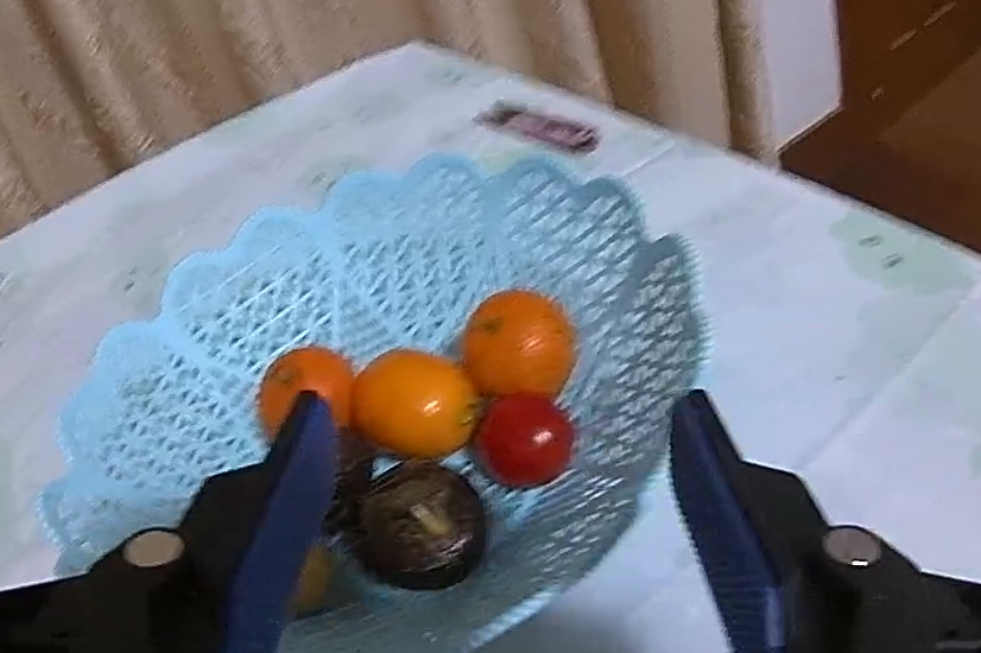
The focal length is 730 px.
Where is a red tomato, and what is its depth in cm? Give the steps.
Location: (526, 439)
Endpoints: (476, 440), (574, 440)
Size in the image = 574 - 476 = 98 px
Physical size: about 2.9 cm
Depth = focal length * physical size / size in the image = 730 * 2.9 / 98 = 21.6 cm
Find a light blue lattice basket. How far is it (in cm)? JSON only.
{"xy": [394, 262], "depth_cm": 29.6}
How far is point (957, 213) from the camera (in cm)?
134.4
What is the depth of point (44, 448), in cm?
29.1
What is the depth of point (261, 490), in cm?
9.0
